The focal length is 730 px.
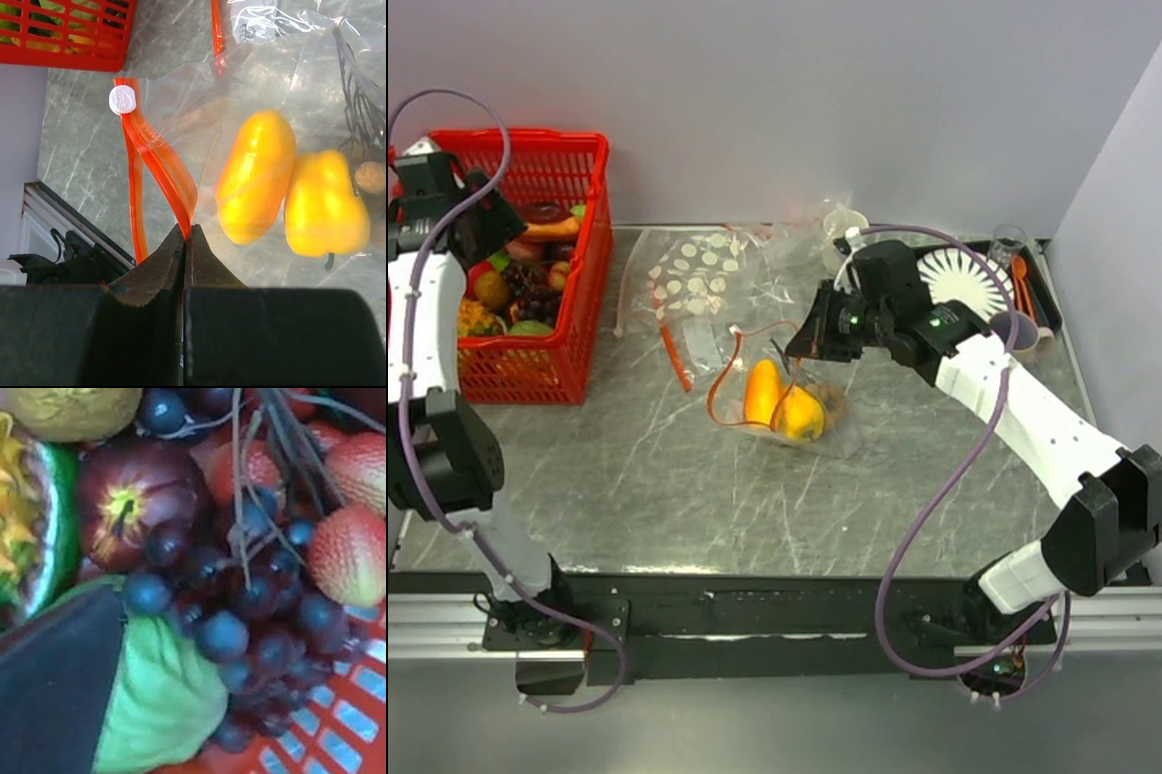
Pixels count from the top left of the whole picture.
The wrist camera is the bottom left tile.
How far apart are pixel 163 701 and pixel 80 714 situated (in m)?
0.17

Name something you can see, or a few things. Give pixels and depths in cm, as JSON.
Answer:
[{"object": "grapes", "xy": [206, 599], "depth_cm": 28.6}]

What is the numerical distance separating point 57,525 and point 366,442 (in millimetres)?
135

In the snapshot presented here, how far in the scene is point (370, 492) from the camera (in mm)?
283

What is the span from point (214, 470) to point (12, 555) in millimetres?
90

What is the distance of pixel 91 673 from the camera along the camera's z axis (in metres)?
0.14

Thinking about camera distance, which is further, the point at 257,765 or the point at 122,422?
the point at 257,765

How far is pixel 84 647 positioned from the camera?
0.443ft

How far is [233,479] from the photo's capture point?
282mm

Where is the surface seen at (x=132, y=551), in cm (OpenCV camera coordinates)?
(-2.4, -1.3, 31.2)

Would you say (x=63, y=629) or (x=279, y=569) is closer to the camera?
(x=63, y=629)

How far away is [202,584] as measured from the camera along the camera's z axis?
28.5cm

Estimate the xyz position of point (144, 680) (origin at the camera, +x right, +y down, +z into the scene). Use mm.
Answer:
(-18, 38, 295)

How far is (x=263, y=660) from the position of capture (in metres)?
0.28

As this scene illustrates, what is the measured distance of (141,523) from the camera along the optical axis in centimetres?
31.1

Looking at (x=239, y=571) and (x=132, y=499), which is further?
(x=132, y=499)

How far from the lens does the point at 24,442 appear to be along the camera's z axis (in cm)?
30.9

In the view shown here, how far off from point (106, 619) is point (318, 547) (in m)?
0.15
